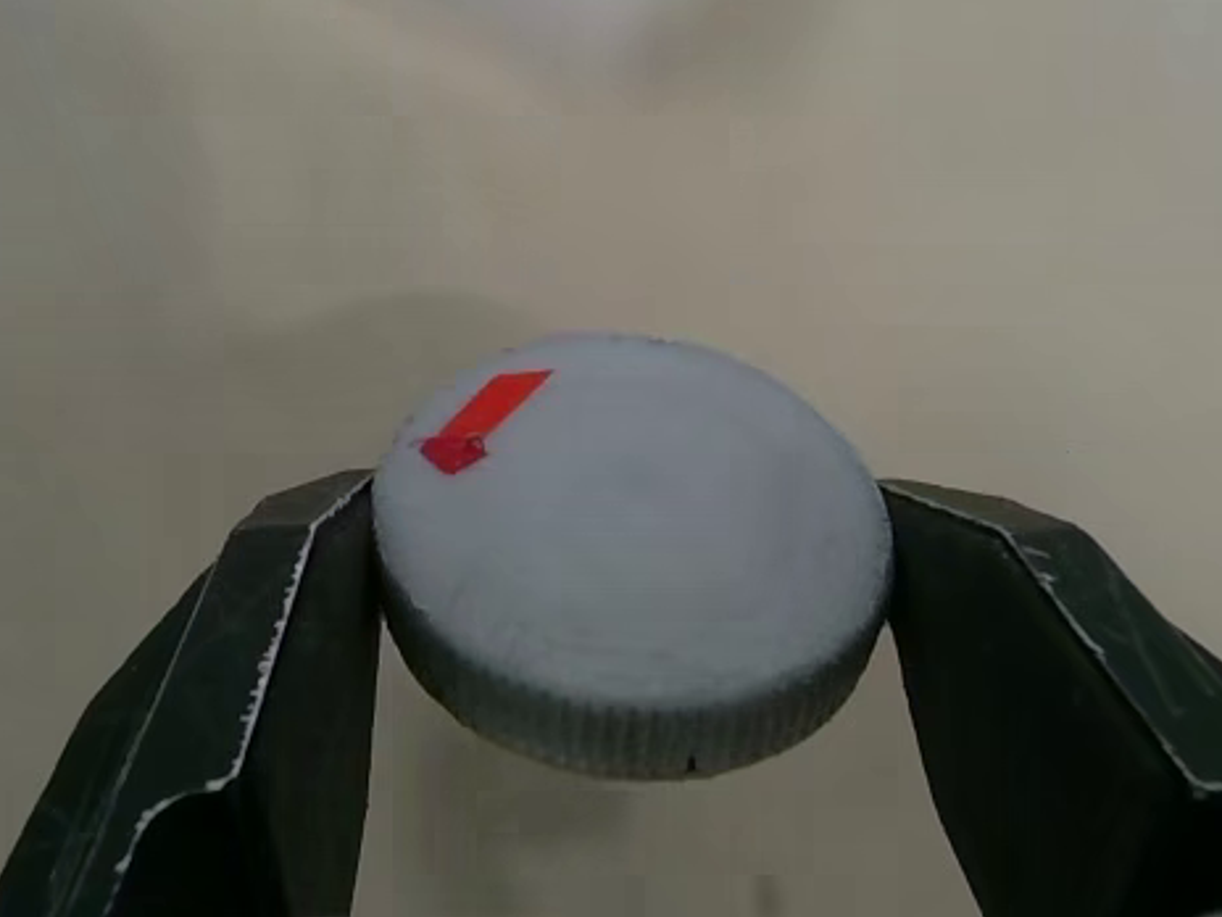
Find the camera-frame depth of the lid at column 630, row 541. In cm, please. About 8.6 centimeters
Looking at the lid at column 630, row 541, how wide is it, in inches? About 1.7 inches
